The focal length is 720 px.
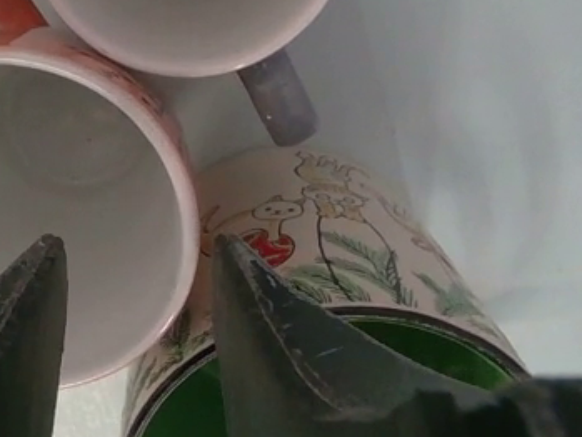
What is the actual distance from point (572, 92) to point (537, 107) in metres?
0.01

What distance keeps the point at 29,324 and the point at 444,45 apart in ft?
0.61

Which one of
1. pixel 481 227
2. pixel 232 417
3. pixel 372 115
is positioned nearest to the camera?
pixel 232 417

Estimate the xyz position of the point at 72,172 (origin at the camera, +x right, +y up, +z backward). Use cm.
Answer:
(-7.5, 1.5, -23.8)

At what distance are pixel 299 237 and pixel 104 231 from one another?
0.07 metres

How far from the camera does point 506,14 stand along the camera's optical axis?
0.25 metres

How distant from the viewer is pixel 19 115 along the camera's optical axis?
228mm

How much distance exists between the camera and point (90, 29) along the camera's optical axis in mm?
147

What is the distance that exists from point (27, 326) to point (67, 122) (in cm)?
14.7

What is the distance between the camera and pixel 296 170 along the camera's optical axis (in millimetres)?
232

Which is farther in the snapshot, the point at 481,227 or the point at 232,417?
the point at 481,227

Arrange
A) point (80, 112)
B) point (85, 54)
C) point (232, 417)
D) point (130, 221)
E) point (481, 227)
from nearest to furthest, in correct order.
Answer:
point (232, 417), point (85, 54), point (130, 221), point (80, 112), point (481, 227)

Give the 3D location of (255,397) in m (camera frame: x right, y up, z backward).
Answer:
(-0.005, -0.024, -0.100)

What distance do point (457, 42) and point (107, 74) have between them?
0.14 m

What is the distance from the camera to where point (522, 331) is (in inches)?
11.75

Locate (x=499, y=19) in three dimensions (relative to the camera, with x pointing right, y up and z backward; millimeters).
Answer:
(67, 66, -250)

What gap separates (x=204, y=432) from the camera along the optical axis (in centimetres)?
17.1

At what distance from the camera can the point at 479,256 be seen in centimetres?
28.3

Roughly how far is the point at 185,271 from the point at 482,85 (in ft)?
0.47

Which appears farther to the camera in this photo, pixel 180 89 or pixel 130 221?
pixel 180 89

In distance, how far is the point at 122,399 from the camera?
0.29m

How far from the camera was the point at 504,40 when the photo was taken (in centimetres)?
25.3

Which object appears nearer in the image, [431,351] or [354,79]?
[431,351]
